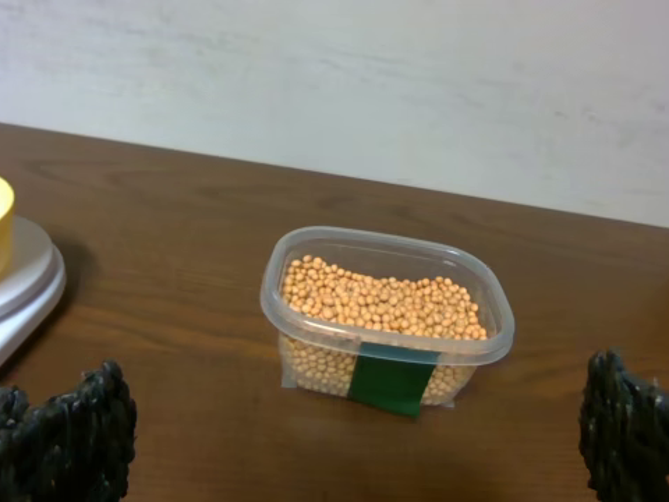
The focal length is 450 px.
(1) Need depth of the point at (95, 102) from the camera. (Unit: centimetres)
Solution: ~57.6 centimetres
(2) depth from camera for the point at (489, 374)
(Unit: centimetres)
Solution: ~34.0 centimetres
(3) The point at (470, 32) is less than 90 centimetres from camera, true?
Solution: yes
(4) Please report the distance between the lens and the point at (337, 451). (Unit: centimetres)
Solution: ~26.9 centimetres
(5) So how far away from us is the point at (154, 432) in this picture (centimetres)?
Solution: ~26.4 centimetres
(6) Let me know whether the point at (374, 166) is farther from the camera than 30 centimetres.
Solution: yes
